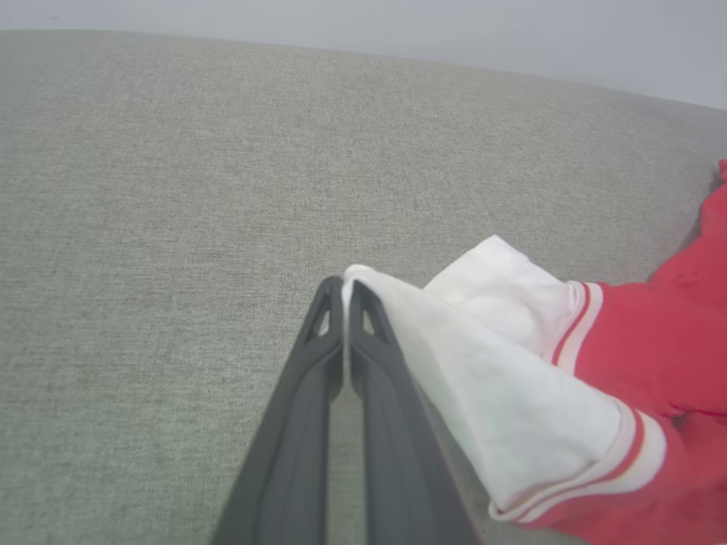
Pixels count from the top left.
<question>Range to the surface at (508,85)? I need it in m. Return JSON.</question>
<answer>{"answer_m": 0.352}</answer>
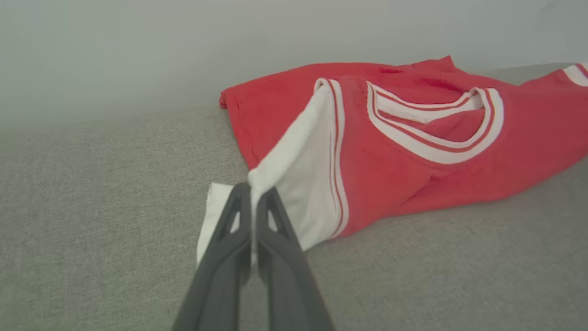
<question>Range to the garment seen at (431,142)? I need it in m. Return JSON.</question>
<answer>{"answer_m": 0.255}</answer>
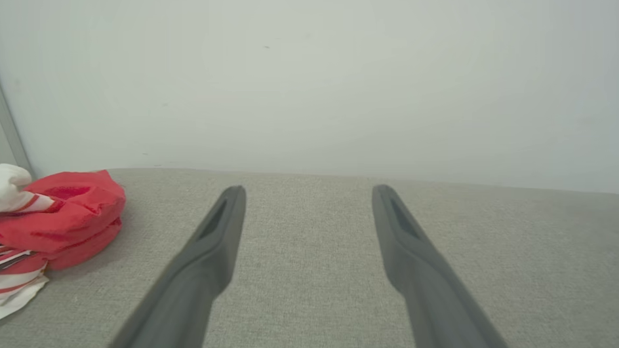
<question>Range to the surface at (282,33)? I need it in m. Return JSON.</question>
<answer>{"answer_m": 0.574}</answer>
